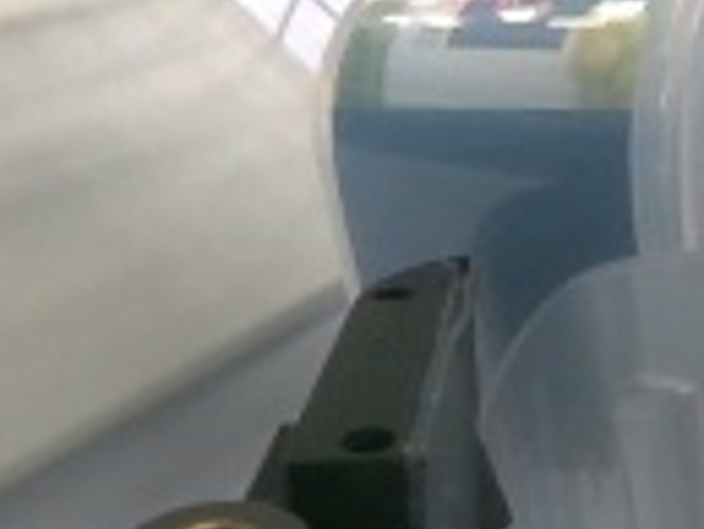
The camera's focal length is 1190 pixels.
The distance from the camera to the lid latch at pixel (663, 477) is 12.2 cm.
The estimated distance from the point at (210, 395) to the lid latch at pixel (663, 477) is 24.1 cm.
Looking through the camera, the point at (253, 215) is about 38.8 cm away.
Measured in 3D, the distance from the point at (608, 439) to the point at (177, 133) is 29.2 cm.
